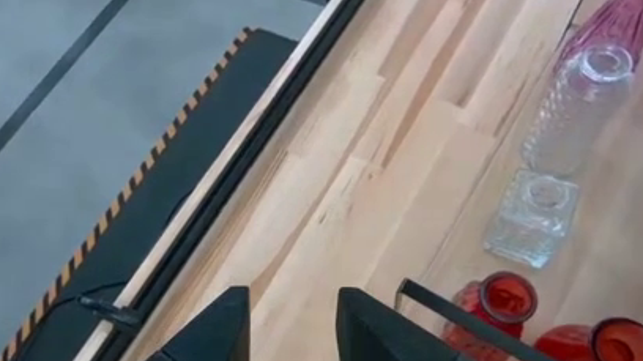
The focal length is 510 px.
### how far sideways is the red vase located at (x=497, y=298) from the tool tip
right: 156 millimetres

### From the tips of the fingers, how far forward along the approach axis is the red vase located at (x=497, y=298)?
215 millimetres

